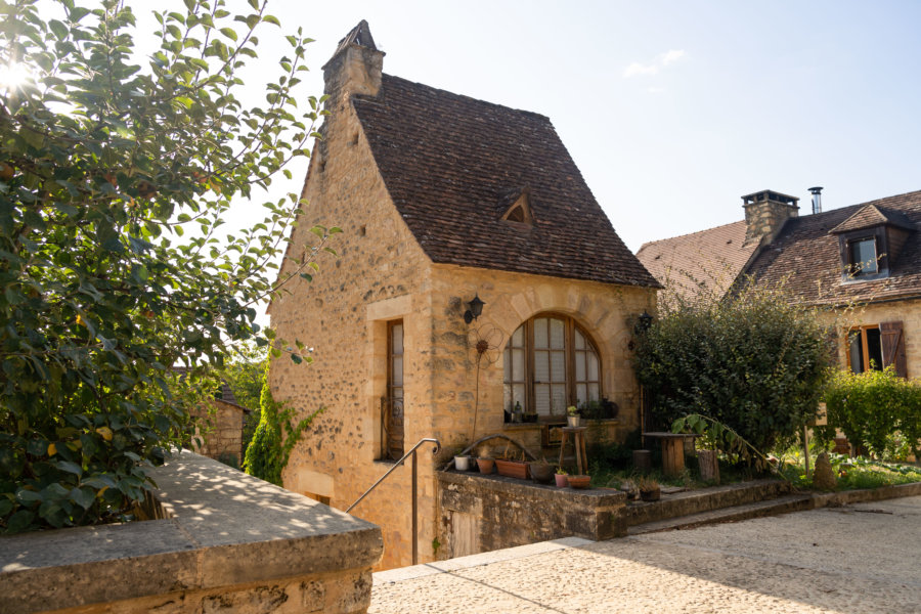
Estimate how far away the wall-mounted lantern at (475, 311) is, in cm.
776.2
